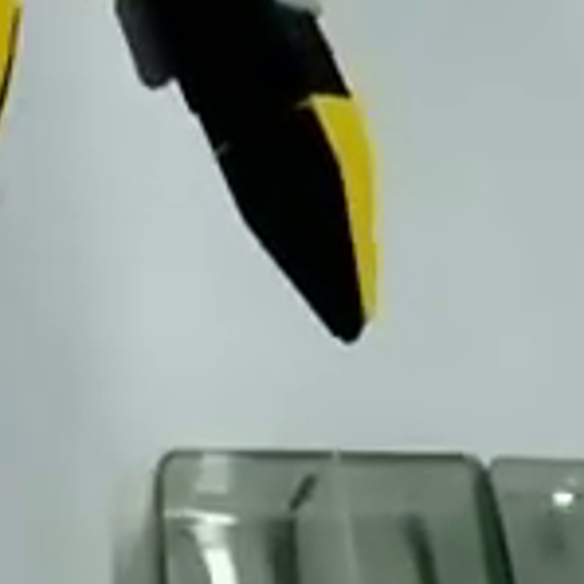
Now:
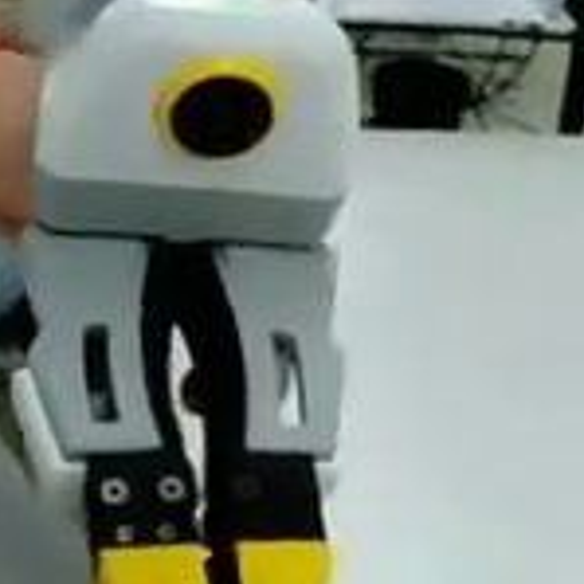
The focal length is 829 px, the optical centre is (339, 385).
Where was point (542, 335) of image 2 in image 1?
[427, 46]
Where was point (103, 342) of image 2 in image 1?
out of view
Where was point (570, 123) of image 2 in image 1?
out of view
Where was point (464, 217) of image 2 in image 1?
out of view
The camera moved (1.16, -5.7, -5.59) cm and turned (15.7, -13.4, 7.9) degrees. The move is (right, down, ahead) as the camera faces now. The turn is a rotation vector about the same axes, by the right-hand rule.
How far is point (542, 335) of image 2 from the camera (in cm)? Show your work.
Match in image 1: (427, 46)
Lens distortion: too large to triangulate
Depth by eye ~ 57.7 cm
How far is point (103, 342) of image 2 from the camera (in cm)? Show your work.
Match in image 1: out of view, so can't triangulate
Depth by eye ~ 18.8 cm
